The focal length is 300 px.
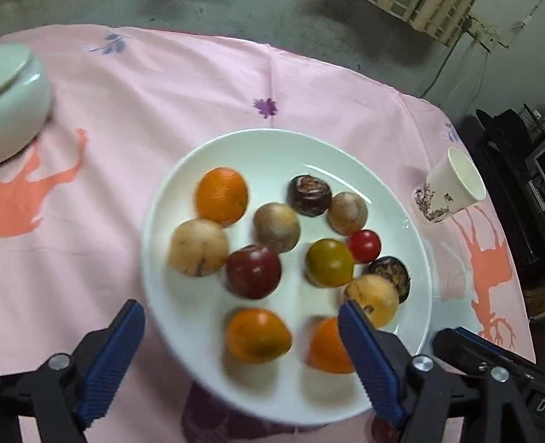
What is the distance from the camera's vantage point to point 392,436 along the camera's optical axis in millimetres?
176

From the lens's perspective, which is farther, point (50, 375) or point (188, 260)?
point (188, 260)

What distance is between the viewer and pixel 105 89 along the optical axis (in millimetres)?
264

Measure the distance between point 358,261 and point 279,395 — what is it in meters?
0.135

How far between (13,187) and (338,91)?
42.9 cm

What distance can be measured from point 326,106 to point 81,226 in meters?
0.329

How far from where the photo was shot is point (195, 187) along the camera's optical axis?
234mm

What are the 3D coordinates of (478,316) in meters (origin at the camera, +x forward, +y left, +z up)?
(0.294, -0.263, -0.117)

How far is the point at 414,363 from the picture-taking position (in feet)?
0.245

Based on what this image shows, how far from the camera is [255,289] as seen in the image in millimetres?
198

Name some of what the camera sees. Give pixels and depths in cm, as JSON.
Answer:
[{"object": "pink printed cloth", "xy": [47, 265], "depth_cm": 17.3}, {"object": "paper cup", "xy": [450, 187], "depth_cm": 28.9}, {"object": "plum", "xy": [253, 272], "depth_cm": 19.5}, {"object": "white plate", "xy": [274, 149], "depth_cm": 28.4}]

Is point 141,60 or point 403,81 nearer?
point 141,60

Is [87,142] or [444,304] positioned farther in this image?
[444,304]

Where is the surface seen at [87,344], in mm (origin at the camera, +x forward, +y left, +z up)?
(75, 58, -39)

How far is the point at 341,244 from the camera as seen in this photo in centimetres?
23.0

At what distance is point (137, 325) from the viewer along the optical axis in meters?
0.100

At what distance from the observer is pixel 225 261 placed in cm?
20.3

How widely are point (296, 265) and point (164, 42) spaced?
0.341 metres
